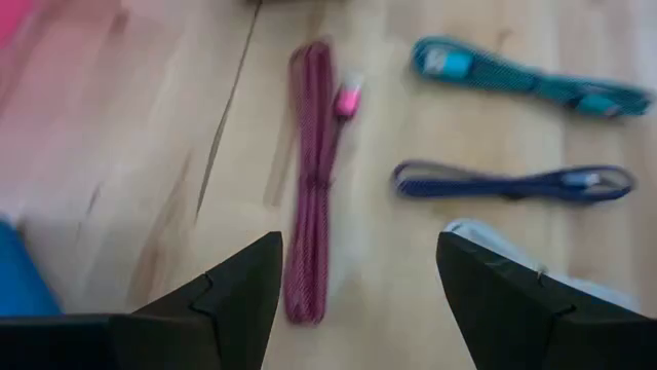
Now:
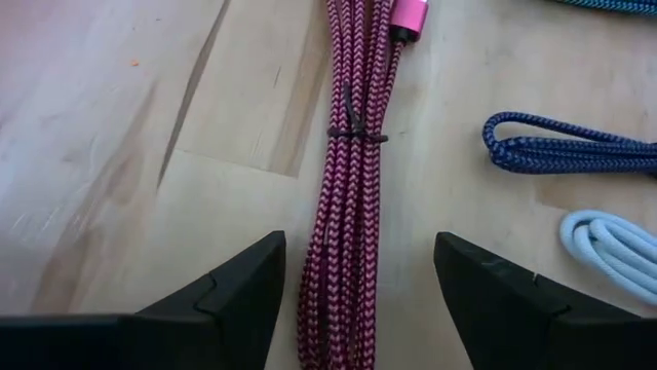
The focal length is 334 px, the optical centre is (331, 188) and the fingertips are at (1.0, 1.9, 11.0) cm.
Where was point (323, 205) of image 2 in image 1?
[295, 225]
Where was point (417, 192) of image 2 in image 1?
[355, 214]
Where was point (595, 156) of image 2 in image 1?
[466, 185]
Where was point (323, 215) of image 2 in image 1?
[295, 231]
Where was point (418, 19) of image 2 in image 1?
[352, 106]
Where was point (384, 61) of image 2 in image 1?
[331, 135]
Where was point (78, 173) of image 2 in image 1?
[147, 211]
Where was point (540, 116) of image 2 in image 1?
[432, 161]
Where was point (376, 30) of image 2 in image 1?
[326, 116]
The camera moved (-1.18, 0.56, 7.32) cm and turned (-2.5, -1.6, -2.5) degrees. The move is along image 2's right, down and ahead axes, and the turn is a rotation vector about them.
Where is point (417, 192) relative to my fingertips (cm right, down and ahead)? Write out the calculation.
Same point in image 1: (355, 214)
Lens distortion: small
Corrected for the turn = (355, 214) rotated by (2.5, 1.6, 2.5) degrees = (363, 201)
Parallax in x = 363 − 417 = -54 px
Pixels from centre = 363 − 331 = 32 px
Depth = (focal length × move right − pixels from centre × move ahead) ÷ parallax = (334 × (-1.18) − 32 × 7.32) ÷ (-54) = (-394.12 − 234.24) ÷ (-54) = -628.36 ÷ (-54) = 11.6 cm
Right of the camera = (x − centre x) × depth ÷ focal length = (417 − 331) × 11.6 ÷ 334 = 3.0 cm
Down from the camera = (y − centre y) × depth ÷ focal length = (192 − 188) × 11.6 ÷ 334 = 0.1 cm
From the fingertips = (right, down, depth) − fingertips = (3.0, 0.1, 11.6) − (1.0, 1.9, 11.0) = (2.0, -1.8, 0.6) cm
Would the fingertips close on that exact spot? maybe
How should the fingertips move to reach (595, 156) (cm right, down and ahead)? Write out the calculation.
Same point in image 1: (466, 185)
Lens distortion: small
Corrected for the turn = (466, 185) rotated by (2.5, 1.6, 2.5) degrees = (477, 176)
Parallax in x = 477 − 595 = -118 px
Pixels from centre = 477 − 331 = 146 px
Depth = (focal length × move right − pixels from centre × move ahead) ÷ parallax = (334 × (-1.18) − 146 × 7.32) ÷ (-118) = (-394.12 − 1068.72) ÷ (-118) = -1462.84 ÷ (-118) = 12.4 cm
Right of the camera ≈ 10.0 cm
Down from the camera ≈ -1.2 cm
From the fingertips = (right, down, depth) − fingertips = (10.0, -1.2, 12.4) − (1.0, 1.9, 11.0) = (9.0, -3.1, 1.4) cm
Would the fingertips close on that exact spot? no
